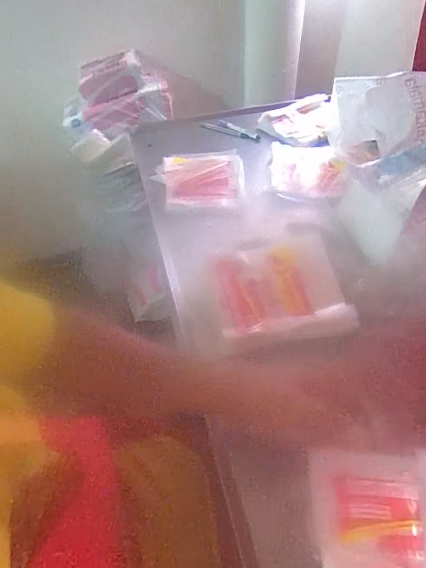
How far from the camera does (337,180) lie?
728 mm

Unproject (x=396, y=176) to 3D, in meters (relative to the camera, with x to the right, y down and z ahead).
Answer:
(0.291, -0.171, 0.597)

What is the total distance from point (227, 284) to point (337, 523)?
32.8 cm

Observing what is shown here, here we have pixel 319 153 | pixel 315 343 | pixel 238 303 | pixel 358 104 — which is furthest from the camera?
pixel 319 153

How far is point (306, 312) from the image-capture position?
0.52 metres

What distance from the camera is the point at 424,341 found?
0.47 metres

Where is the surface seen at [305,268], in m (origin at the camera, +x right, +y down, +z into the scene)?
(0.135, -0.023, 0.546)

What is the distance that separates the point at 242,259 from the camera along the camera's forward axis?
1.851 feet

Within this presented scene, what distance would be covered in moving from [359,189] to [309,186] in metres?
0.14

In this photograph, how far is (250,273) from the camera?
555 mm

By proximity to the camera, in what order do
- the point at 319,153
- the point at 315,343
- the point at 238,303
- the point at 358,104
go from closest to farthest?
the point at 315,343 < the point at 238,303 < the point at 358,104 < the point at 319,153

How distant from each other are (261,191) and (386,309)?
0.35 metres

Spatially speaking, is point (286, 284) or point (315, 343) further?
point (286, 284)

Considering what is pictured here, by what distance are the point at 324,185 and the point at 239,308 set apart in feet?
1.18

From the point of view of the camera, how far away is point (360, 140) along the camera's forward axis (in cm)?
76.4

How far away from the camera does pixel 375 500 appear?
30.0 cm

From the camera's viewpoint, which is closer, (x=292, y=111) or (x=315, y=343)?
(x=315, y=343)

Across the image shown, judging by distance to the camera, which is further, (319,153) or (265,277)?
(319,153)

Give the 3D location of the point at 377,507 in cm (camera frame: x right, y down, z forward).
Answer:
(13.1, 17.8, 29.8)

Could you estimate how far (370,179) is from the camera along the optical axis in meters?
0.62

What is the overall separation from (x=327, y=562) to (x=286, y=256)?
14.74 inches

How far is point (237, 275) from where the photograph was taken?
555mm

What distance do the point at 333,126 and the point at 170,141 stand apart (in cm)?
39.4
